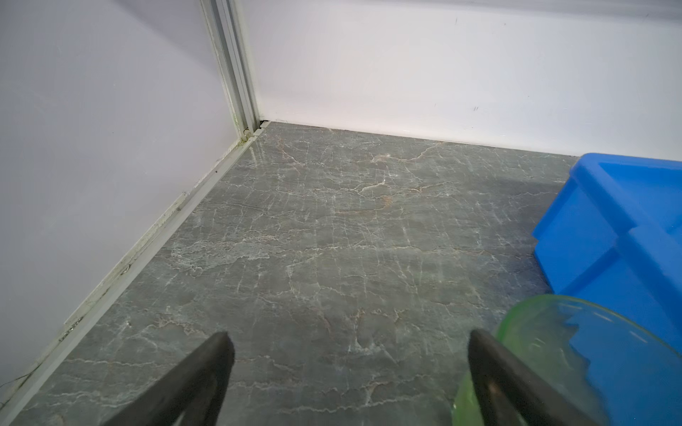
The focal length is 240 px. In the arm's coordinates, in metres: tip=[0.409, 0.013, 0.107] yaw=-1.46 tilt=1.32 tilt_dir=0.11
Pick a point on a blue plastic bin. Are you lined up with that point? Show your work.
Blue plastic bin: at (607, 233)
Going straight down, the gripper lands at: (340, 409)
Error right in the image ≈ 0.173 m
Error up in the image ≈ 0.070 m
Image right, in the arm's axes = (cos(yaw), sin(yaw)) = (cos(-1.46), sin(-1.46)) = (0.111, -0.994)
Image up, in the arm's axes = (-sin(yaw), cos(yaw)) = (0.994, 0.111)
Move = error right · image right + error up · image up = 0.173 · (0.111, -0.994) + 0.070 · (0.994, 0.111) = (0.089, -0.164) m
Goal = tip + move = (0.409, 0.013) + (0.089, -0.164) = (0.498, -0.151) m
Distance to move = √(0.089² + (-0.164)²) = 0.187 m
Lined up (within 0.02 m)? 0.187 ≥ 0.02, so no
